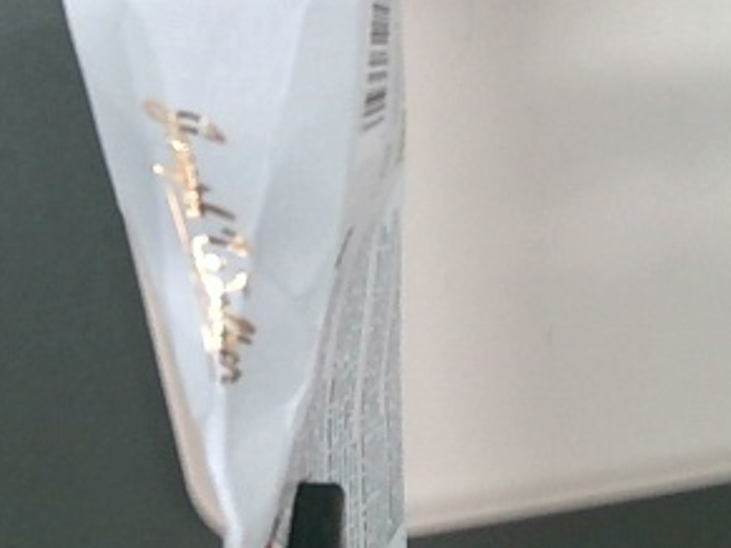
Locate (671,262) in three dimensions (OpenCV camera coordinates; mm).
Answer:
(107, -4, 341)

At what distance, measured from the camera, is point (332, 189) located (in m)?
0.118

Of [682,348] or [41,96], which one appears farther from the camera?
[682,348]

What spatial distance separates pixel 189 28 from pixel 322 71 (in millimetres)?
16

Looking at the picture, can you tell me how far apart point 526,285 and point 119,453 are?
15.9 centimetres

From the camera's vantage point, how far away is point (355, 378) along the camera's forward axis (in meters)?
0.156

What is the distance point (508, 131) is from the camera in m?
0.326

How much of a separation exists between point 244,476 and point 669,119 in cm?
25.0

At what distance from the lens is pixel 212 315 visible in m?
0.116

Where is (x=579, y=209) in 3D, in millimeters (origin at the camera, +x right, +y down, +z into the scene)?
(73, -22, 335)

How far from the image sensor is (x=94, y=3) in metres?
0.111

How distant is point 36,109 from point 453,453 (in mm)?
189

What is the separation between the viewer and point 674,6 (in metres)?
0.317

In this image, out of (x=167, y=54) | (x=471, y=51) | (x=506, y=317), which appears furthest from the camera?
(x=506, y=317)

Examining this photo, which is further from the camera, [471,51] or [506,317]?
[506,317]

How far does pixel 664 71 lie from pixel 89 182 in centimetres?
19.7

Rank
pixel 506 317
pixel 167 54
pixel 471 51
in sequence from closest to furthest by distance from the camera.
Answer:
pixel 167 54
pixel 471 51
pixel 506 317

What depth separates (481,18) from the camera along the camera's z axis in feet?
1.036

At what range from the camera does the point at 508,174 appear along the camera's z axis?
0.331 meters

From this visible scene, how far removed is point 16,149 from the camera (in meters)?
0.324

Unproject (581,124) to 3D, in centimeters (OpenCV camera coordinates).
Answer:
(7.3, -5.1, 32.7)

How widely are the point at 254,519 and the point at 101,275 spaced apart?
23.2 centimetres
